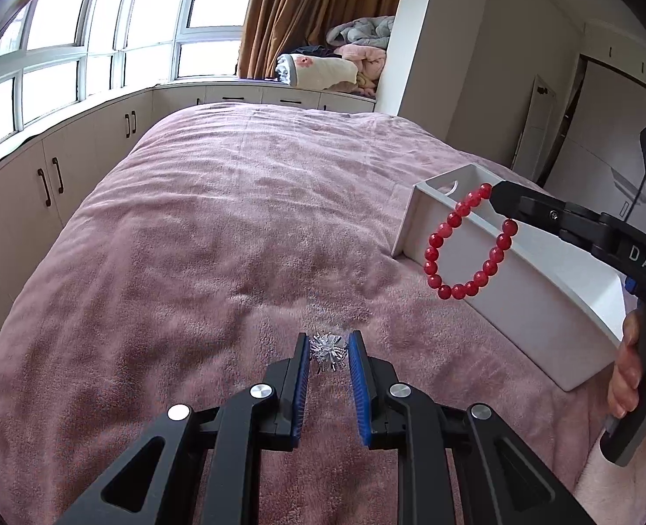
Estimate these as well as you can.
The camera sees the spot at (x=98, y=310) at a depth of 15cm.
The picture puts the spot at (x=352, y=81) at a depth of 141cm.
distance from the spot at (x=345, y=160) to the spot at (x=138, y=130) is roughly 135cm
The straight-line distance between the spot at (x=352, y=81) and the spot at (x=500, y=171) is 106cm.
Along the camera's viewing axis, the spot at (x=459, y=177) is 32cm out.
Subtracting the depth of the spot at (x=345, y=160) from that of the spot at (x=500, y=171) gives 47cm.
